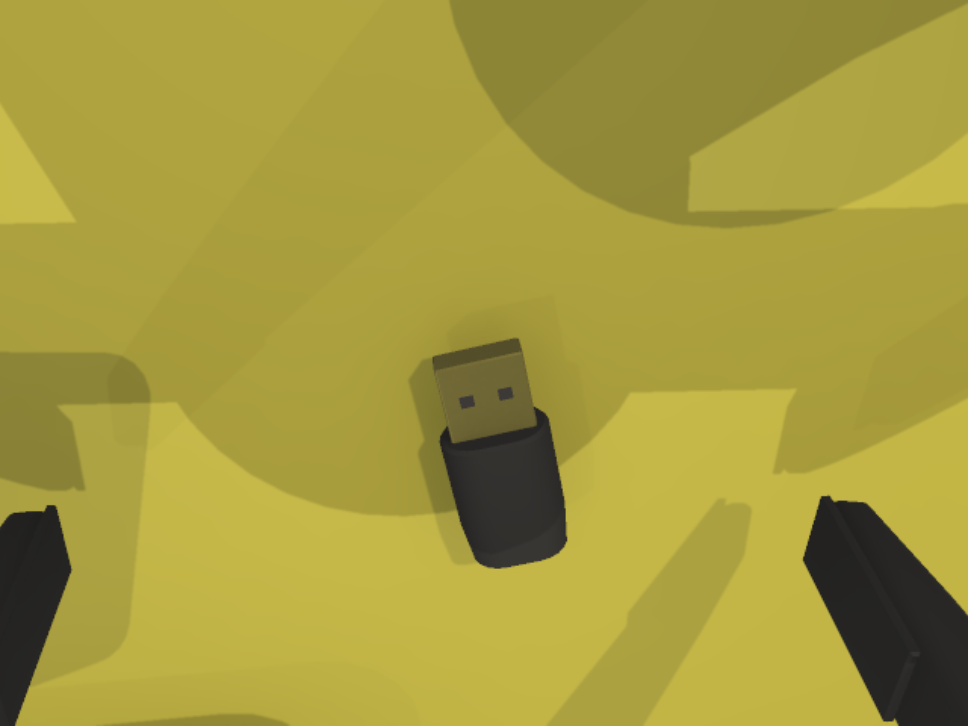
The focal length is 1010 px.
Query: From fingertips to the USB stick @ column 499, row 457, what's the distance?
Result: About 13 millimeters straight-line.
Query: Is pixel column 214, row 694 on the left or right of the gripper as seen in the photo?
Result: Confirmed: left.
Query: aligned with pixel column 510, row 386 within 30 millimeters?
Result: Yes.
